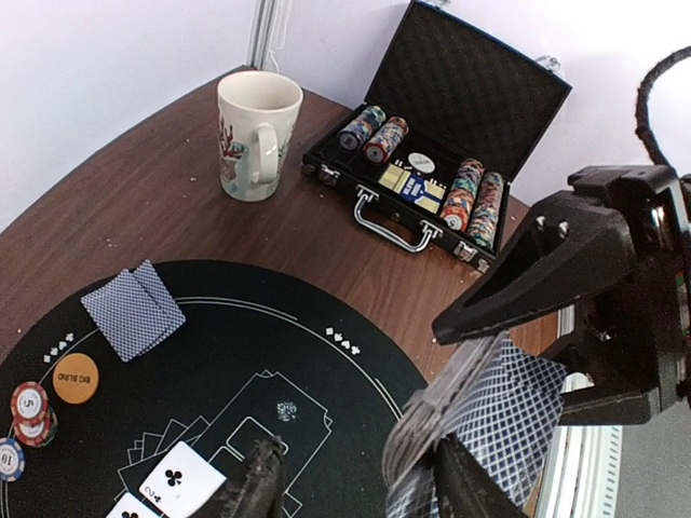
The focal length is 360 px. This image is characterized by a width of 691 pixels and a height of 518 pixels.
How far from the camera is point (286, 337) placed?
13.62 inches

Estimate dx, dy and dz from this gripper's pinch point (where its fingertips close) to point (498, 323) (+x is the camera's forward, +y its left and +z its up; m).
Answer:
(0.023, -0.048, 0.034)

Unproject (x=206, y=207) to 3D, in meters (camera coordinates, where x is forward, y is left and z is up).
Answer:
(0.408, 0.179, 0.075)

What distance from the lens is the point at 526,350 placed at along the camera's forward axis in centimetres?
42.7

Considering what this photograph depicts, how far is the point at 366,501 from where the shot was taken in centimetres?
27.5

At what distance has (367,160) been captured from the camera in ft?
1.716

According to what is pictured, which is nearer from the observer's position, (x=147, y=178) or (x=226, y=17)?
(x=147, y=178)

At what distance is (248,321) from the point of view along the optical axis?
34.3cm

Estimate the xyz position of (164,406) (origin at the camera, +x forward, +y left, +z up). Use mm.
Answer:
(272, 167, -119)

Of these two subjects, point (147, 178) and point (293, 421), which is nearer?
point (293, 421)

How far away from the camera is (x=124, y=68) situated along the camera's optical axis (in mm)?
382

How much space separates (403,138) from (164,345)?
477 mm

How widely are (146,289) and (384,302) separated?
25.6 centimetres

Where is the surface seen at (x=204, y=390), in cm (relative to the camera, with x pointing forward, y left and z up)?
(29.2, 13.4, -10.7)

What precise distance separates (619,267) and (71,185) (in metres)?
0.540

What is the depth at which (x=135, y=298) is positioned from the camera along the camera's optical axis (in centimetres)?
31.2

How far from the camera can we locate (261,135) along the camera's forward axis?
0.322 metres

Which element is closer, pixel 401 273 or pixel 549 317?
pixel 401 273

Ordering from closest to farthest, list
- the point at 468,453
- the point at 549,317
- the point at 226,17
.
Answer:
the point at 468,453 < the point at 549,317 < the point at 226,17

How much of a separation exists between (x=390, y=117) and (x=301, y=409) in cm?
49.6

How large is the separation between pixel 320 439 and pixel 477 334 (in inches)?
9.12

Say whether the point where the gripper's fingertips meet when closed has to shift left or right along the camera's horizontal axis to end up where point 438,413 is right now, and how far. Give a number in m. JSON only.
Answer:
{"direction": "right", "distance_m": 0.021}

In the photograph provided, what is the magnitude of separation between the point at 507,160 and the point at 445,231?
23.0 cm

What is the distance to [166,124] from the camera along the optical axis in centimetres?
47.5

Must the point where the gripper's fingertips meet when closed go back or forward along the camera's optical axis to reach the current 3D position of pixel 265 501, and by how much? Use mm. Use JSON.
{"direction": "back", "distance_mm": 27}

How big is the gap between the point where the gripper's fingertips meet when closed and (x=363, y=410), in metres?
0.246

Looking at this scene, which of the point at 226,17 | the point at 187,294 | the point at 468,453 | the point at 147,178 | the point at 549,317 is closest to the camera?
the point at 468,453
